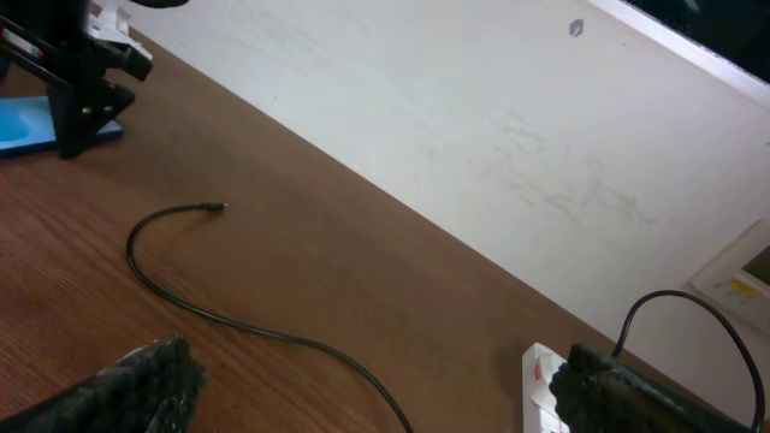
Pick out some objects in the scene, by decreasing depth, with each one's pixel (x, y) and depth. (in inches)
white wall-mounted device: [738, 278]; 20.7 in
white power strip: [539, 363]; 16.2 in

